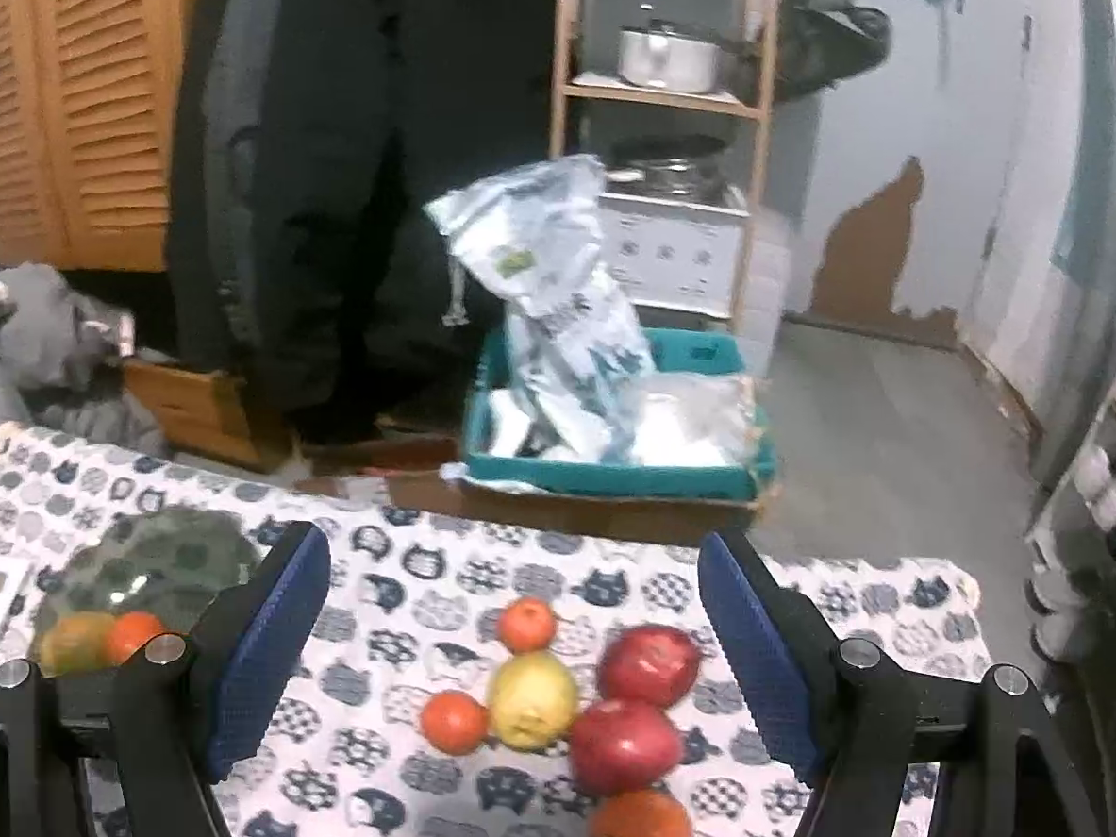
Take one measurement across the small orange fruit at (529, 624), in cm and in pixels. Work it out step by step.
Real size ≈ 4.5 cm
Opposite edges: (497, 633), (556, 617)
Apparent size = √((556 − 497)² + (633 − 617)²) = 61 px
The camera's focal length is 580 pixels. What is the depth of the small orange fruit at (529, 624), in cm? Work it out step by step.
Distance from the camera = focal length × real size / apparent size = 580 × 4.5 / 61 = 42.8 cm
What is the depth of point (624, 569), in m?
0.467
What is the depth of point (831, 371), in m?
1.441
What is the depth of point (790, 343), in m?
1.557
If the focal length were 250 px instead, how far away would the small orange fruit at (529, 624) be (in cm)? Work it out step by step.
Distance from the camera = focal length × real size / apparent size = 250 × 4.5 / 61 = 18.4 cm
